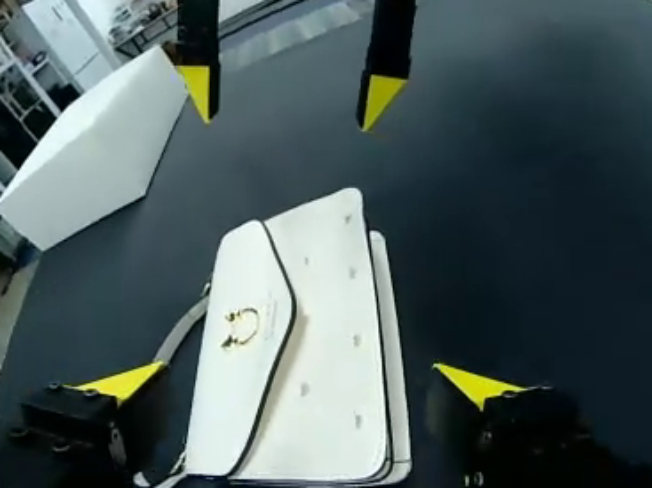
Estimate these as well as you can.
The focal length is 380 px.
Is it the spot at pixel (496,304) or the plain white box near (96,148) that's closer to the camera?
The spot at pixel (496,304) is the nearer one.
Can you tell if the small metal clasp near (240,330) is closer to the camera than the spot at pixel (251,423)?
no
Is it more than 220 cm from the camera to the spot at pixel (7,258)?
yes
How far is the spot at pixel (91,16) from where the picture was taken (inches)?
I'd say 158.8 in.
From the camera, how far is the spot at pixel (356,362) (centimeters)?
Roughly 20.1 cm from the viewpoint.
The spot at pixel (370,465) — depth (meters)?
I'd estimate 0.162 m.
